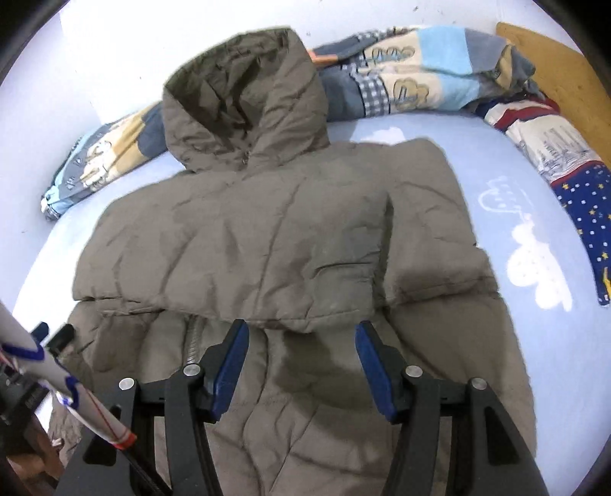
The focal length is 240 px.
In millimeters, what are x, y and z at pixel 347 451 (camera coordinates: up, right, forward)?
(-116, 28, 110)

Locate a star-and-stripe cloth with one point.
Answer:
(573, 178)

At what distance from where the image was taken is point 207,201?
7.65 inches

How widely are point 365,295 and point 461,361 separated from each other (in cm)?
9.0

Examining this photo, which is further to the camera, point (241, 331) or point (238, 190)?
point (238, 190)

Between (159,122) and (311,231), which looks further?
(159,122)

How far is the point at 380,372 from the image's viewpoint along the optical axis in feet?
0.25

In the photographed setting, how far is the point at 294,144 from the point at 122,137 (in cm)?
53.1

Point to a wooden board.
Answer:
(565, 75)

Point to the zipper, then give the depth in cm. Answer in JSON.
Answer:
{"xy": [192, 344], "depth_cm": 16.2}

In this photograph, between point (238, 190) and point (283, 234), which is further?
point (238, 190)

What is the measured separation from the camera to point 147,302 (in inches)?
5.97

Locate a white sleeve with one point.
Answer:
(57, 384)

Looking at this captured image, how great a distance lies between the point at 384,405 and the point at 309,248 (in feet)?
0.34

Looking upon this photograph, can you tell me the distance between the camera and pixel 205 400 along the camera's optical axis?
63mm

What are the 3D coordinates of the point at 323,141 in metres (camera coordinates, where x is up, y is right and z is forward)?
(0.181, 0.032, 0.313)

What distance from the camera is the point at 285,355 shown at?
15.2 centimetres

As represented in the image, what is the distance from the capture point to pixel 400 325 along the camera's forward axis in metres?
0.15

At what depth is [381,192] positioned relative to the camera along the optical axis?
0.17 metres

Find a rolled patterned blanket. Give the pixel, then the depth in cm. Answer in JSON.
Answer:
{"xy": [420, 81], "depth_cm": 32.7}

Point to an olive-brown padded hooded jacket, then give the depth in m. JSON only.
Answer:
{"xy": [267, 237], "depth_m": 0.160}

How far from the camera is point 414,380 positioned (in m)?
0.07

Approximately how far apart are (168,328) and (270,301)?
104mm
